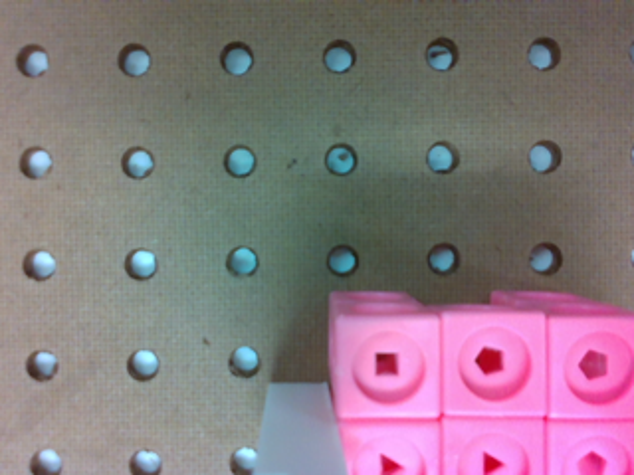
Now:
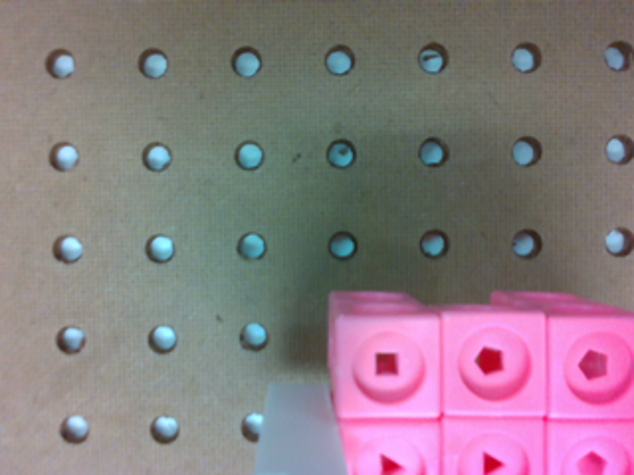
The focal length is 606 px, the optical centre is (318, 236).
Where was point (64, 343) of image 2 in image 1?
[35, 369]
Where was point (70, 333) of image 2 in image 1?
[41, 358]
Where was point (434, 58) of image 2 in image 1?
[443, 54]
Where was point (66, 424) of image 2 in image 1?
[37, 459]
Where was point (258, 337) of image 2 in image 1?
[249, 362]
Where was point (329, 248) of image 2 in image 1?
[328, 263]
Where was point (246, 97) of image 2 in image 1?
[236, 98]
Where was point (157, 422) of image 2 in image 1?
[137, 457]
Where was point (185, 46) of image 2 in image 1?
[169, 41]
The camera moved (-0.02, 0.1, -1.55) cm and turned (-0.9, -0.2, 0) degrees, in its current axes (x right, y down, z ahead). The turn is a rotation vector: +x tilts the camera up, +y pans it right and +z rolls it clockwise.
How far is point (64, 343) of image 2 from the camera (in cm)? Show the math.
Same point in image 1: (35, 369)
Lens distortion: small
Corrected for the turn = (35, 369) rotated by (0.9, 0.2, 0) degrees = (39, 359)
Shift in x = 39 − 64 = -25 px
Pixels from centre = 39 − 318 = -279 px
Depth = (focal length × move right − pixels from centre × move ahead) ÷ shift = (606 × (-0.02) − (-279) × (-1.55)) ÷ (-25) = (-12.12 − 432.45) ÷ (-25) = -444.57 ÷ (-25) = 17.8 cm
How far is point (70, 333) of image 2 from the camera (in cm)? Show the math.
Same point in image 1: (41, 358)
Lens distortion: small
Corrected for the turn = (41, 358) rotated by (0.9, 0.2, 0) degrees = (44, 348)
Shift in x = 44 − 70 = -26 px
Pixels from centre = 44 − 318 = -274 px
Depth = (focal length × move right − pixels from centre × move ahead) ÷ shift = (606 × (-0.02) − (-274) × (-1.55)) ÷ (-26) = (-12.12 − 424.7) ÷ (-26) = -436.82 ÷ (-26) = 16.8 cm
